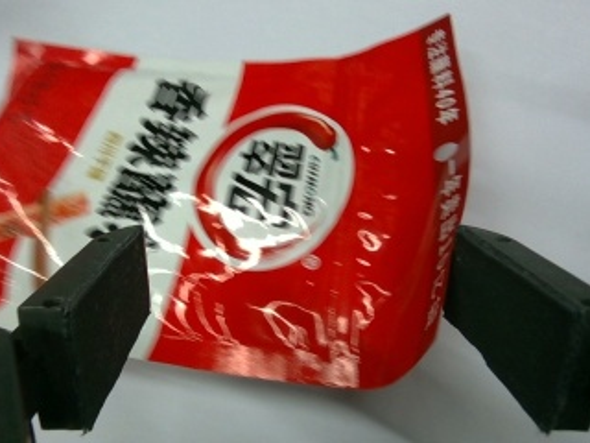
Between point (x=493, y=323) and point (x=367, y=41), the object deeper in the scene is point (x=367, y=41).
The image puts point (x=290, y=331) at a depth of 4.9 inches.
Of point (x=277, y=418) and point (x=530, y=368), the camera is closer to point (x=530, y=368).
